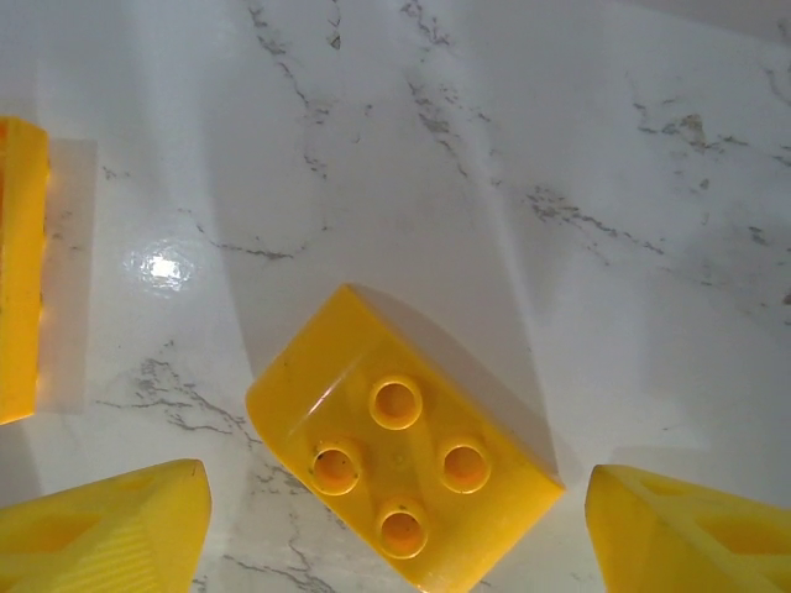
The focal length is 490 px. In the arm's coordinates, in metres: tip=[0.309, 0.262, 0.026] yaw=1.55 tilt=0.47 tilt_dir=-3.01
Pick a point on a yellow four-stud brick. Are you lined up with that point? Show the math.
Yellow four-stud brick: pixel (402, 463)
Spot straight below the gripper: (398, 488)
Error right in the image ≈ 0.001 m
Error up in the image ≈ 0.006 m
Image right, in the arm's axes = (cos(yaw), sin(yaw)) = (cos(1.55), sin(1.55)) = (0.021, 1.000)
Image up, in the arm's axes = (-sin(yaw), cos(yaw)) = (-1.000, 0.021)
Move = error right × image right + error up × image up = 0.001 × (0.021, 1.000) + 0.006 × (-1.000, 0.021) = (-0.006, 0.001) m
New position = tip + move = (0.309, 0.262) + (-0.006, 0.001) = (0.303, 0.263) m
Length of the move = √((-0.006)² + 0.001²) = 0.006 m
Lined up (within 0.02 m)? 0.006 < 0.02, so yes
